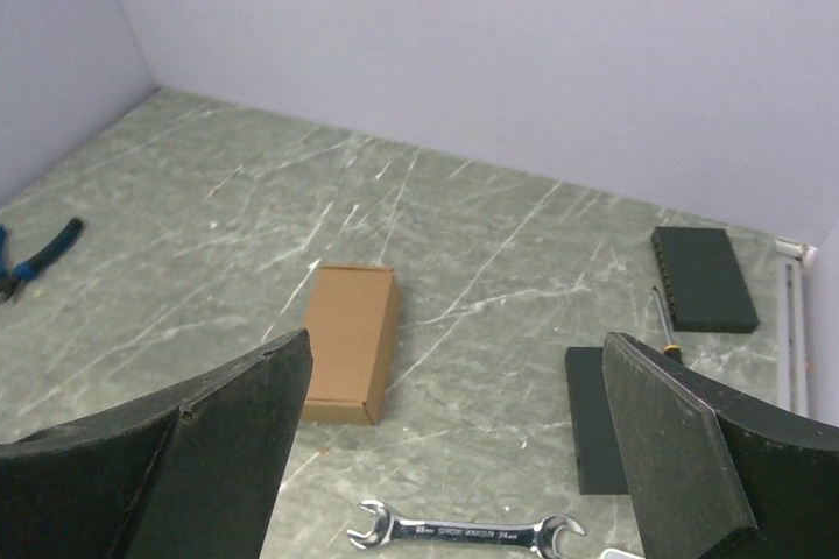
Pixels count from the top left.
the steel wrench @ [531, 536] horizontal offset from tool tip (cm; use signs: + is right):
5.8
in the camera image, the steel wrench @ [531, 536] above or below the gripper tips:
below
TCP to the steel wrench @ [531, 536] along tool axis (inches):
1.6
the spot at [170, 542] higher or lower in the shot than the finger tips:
lower
